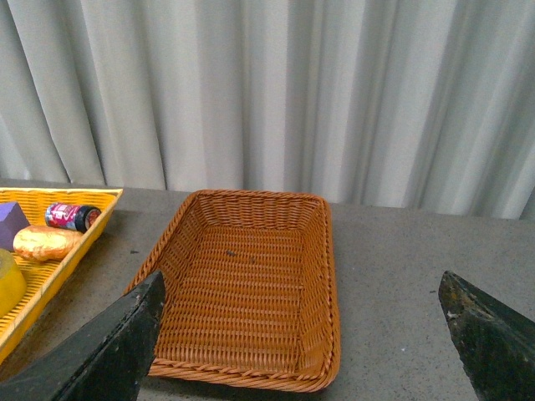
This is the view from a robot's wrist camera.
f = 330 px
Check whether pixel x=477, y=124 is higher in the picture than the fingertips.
yes
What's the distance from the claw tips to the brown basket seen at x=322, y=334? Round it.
0.28 m
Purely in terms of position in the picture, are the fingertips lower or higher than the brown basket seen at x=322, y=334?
higher
